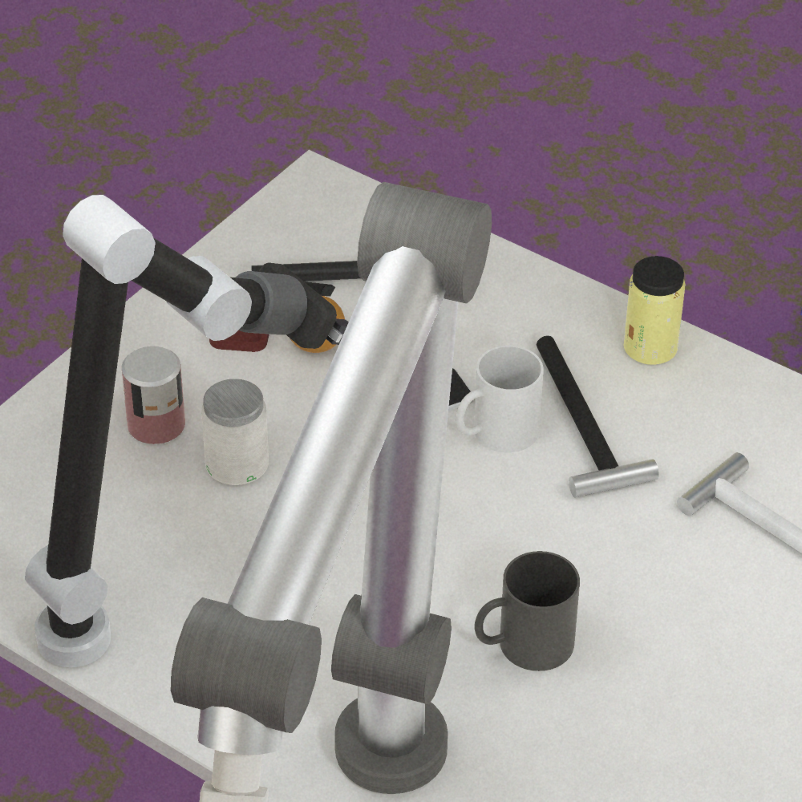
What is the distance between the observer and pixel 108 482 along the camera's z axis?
9.707 feet

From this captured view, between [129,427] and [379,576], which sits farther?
[129,427]

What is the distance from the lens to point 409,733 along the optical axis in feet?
8.493

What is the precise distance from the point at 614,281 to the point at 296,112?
2.756 feet

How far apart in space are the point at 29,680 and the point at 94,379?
150.9 centimetres

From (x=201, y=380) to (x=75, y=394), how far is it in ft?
1.899

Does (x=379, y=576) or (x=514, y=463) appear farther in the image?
(x=514, y=463)

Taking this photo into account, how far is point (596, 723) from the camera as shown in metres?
2.690

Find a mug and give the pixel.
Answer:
(536,611)

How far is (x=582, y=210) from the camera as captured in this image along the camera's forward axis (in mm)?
4790

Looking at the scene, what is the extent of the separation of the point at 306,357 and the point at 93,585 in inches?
22.38

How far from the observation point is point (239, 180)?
15.923 feet

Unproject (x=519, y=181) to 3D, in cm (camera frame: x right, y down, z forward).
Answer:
(24.4, -45.2, 485.5)

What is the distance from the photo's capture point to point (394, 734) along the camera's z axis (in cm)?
258.1

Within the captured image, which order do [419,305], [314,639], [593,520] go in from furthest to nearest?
[593,520] > [419,305] > [314,639]

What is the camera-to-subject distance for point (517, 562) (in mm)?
2727

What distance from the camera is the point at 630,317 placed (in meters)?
3.082

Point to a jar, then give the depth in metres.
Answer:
(654,310), 3.046 metres

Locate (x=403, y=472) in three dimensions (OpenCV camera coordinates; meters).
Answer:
(0.003, 0.072, 2.364)
